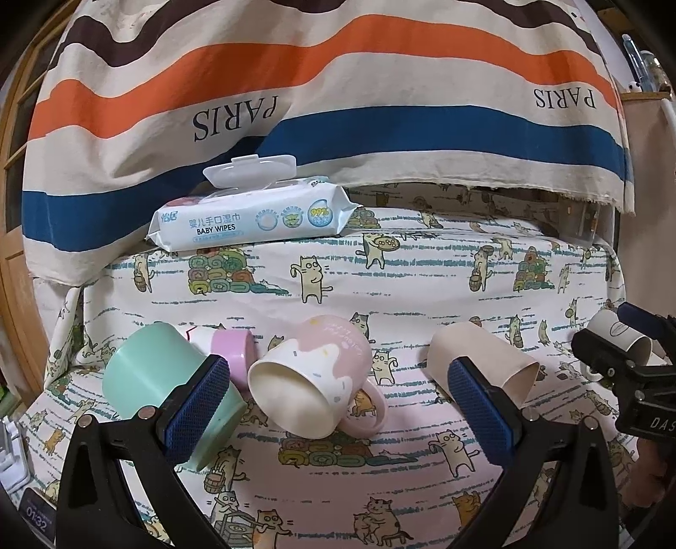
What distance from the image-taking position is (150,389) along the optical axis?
12.8 centimetres

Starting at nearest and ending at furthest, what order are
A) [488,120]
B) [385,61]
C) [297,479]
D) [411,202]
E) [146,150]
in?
[297,479], [146,150], [385,61], [488,120], [411,202]

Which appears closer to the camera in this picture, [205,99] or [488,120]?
[205,99]

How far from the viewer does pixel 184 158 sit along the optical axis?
8.92 inches

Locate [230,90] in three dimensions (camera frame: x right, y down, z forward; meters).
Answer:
(-0.117, -0.209, 0.209)

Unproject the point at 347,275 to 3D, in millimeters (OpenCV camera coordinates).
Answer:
(11, -7, 265)

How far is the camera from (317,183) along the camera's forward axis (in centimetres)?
24.0

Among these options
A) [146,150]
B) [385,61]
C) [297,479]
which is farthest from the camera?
[385,61]

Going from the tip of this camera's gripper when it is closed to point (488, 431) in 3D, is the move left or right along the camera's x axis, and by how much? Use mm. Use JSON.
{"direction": "right", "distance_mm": 51}

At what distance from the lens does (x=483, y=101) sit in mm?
242

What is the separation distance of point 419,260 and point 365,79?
9.10 inches

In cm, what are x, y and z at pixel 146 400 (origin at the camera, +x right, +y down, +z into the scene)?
(-12.6, 7.8, 12.4)

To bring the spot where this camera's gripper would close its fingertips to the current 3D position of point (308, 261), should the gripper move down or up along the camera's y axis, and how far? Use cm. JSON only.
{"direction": "up", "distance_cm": 5.6}

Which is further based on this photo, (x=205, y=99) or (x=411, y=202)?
(x=411, y=202)

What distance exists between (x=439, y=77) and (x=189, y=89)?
0.979 ft

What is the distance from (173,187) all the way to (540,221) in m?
0.628

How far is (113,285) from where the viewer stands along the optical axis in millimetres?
240

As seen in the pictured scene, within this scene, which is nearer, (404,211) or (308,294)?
(308,294)

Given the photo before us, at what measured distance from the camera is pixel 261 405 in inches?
8.14

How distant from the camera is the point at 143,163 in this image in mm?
192

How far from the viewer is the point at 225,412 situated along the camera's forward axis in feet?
0.473

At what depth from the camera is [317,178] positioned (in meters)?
0.313

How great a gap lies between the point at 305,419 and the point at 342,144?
0.308 meters

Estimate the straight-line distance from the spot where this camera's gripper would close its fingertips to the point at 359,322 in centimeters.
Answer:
16.1

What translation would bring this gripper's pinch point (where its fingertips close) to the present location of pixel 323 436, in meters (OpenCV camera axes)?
(-0.011, 0.089, 0.052)

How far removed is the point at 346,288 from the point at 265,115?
0.243 meters

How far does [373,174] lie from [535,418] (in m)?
0.326
